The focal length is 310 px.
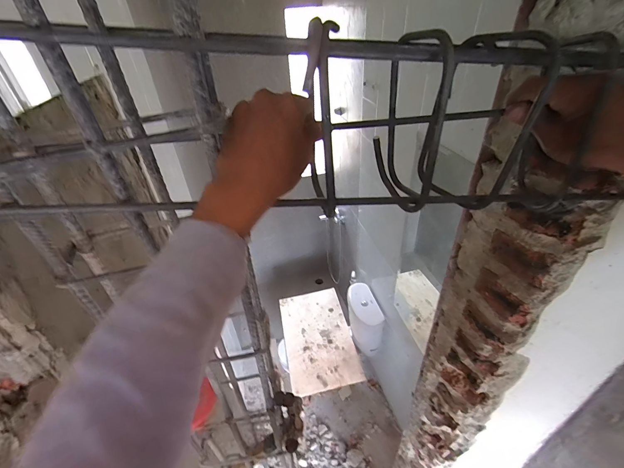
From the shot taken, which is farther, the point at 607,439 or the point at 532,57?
the point at 607,439

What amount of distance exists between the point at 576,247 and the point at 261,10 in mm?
2057

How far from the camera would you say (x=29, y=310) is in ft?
1.634

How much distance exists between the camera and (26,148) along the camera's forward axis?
27.1 centimetres

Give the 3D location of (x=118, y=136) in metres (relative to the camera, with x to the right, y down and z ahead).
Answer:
(-0.596, -0.299, 0.948)

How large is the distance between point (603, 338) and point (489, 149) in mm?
549

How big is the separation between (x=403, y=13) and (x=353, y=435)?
2354 mm

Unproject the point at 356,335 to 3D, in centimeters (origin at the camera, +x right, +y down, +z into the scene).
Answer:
(31.4, 71.3, 216.4)

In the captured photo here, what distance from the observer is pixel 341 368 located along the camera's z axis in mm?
1998

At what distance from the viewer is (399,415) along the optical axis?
80.30 inches

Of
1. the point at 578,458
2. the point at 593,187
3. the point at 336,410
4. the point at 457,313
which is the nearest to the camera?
the point at 593,187

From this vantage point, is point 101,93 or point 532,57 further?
point 101,93

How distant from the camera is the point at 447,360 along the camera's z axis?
0.692 meters

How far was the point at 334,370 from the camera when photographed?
1983mm

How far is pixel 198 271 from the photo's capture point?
20.0 cm

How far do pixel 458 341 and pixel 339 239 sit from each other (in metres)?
2.029

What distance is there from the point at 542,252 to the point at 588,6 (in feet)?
0.924

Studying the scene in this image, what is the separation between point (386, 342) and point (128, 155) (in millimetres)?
1715

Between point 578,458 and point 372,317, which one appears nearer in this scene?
point 578,458

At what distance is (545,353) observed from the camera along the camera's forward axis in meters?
0.790

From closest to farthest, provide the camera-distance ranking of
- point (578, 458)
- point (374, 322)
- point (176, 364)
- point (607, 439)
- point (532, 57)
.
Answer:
point (176, 364) < point (532, 57) < point (607, 439) < point (578, 458) < point (374, 322)

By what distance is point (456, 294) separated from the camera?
2.002 feet

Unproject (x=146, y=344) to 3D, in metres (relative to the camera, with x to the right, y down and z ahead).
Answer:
(-0.098, 0.065, 0.182)
